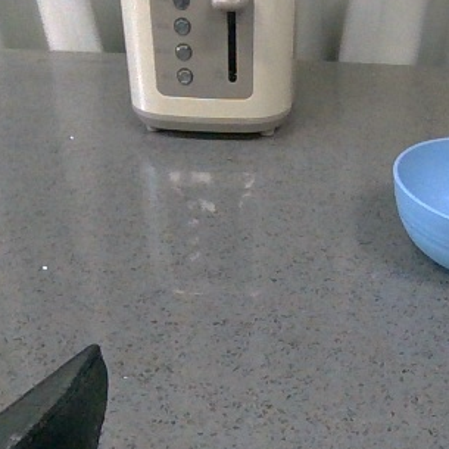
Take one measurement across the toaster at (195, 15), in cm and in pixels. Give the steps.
Physical size ≈ 14.4 cm
Edge pixels: (123, 13), (293, 19)
Apparent size = sqrt((293 - 123)^2 + (19 - 13)^2) = 170 px
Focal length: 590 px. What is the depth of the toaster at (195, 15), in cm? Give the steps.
Depth = focal length * physical size / apparent size = 590 * 14.4 / 170 = 50.0 cm
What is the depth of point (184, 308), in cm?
34.5
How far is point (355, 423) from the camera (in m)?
0.276
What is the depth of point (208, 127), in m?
0.542
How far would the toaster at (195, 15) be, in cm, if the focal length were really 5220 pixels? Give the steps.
Depth = focal length * physical size / apparent size = 5220 * 14.4 / 170 = 442.2 cm
